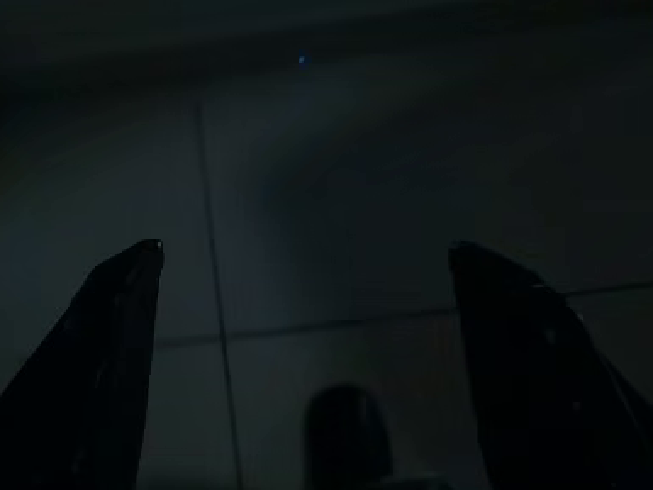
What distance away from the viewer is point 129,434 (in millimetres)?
86

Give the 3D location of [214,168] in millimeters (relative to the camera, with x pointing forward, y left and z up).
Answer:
(664, 111, 76)

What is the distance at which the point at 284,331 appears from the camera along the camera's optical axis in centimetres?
64.1

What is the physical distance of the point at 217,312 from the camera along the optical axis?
64.0cm

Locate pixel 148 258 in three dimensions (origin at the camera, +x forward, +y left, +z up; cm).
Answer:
(10.3, 2.7, -0.2)

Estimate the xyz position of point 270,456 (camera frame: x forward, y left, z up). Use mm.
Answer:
(628, 52, -191)

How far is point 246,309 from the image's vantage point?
0.64m

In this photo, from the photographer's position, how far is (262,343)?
63.9cm

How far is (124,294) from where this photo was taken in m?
0.09

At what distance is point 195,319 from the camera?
0.64 meters

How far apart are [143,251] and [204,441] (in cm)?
56.0

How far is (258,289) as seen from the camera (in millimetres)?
646

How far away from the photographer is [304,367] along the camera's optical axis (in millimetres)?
638
